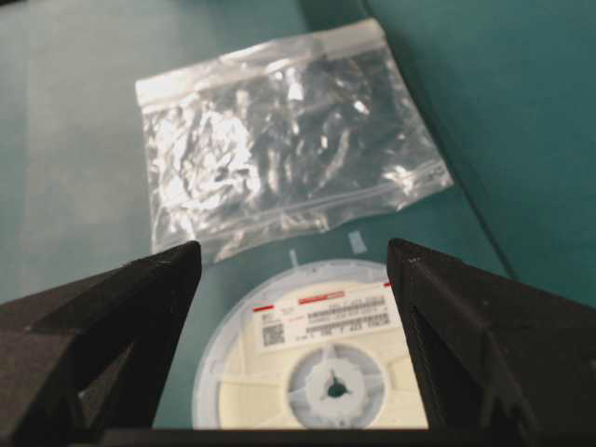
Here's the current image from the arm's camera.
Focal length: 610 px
the point at (208,98) depth estimate ... 524 mm
Euclidean distance the point at (382,367) to the point at (158,105) ... 308 mm
the reel near (317,364)–the point at (431,217) distance ... 132 mm
camera-to-point at (278,296) distance ... 404 mm
the point at (208,98) ↔ the point at (304,116) distance ... 93 mm
lens-to-reel near (317,364) distance ... 373 mm
Euclidean the point at (536,384)–the point at (278,296) ... 331 mm
camera depth of the point at (536,384) ... 76 mm
